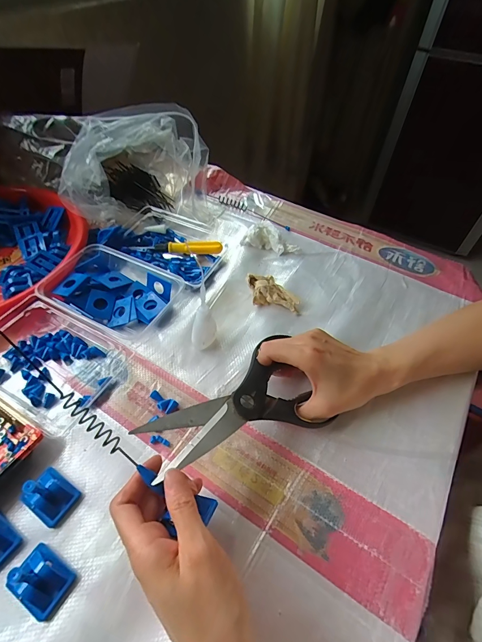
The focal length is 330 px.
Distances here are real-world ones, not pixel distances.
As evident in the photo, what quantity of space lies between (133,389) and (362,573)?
27.7 cm

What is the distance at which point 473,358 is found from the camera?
0.372 m

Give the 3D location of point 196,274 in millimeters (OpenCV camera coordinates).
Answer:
(-65, -68, 484)

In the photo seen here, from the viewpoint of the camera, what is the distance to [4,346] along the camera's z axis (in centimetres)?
41.0

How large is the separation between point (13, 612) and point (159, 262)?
399mm

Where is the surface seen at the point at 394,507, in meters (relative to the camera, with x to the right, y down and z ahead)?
(0.141, 0.171, 0.303)

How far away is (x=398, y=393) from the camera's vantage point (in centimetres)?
37.0

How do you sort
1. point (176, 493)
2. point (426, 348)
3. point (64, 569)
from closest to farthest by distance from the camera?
1. point (176, 493)
2. point (64, 569)
3. point (426, 348)

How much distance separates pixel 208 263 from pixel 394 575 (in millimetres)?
424

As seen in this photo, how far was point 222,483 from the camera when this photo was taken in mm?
315

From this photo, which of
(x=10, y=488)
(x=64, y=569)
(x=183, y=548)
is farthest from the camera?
(x=10, y=488)

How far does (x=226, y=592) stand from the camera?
0.665 ft

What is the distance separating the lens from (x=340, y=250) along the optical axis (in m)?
0.539

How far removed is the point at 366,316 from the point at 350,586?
29.8 cm

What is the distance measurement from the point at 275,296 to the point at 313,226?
209 millimetres

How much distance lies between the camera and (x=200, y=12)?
1.004m

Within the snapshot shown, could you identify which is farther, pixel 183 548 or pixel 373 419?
pixel 373 419

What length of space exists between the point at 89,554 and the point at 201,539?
133 mm

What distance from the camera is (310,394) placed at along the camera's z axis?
13.75 inches

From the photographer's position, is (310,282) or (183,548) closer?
(183,548)

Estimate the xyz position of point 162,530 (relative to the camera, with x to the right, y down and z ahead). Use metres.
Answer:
(-0.056, 0.149, 0.234)

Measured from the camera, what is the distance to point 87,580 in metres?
0.269

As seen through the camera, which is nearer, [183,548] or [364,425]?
[183,548]
